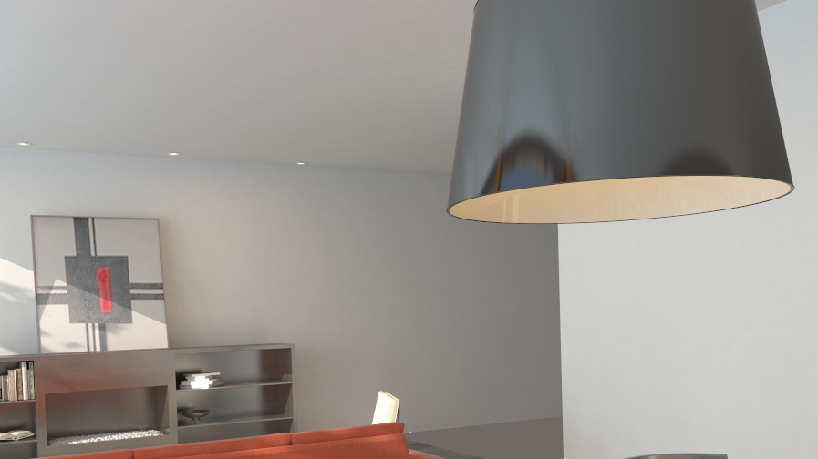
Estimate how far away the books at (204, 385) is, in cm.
815.4
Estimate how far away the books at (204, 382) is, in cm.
815.3
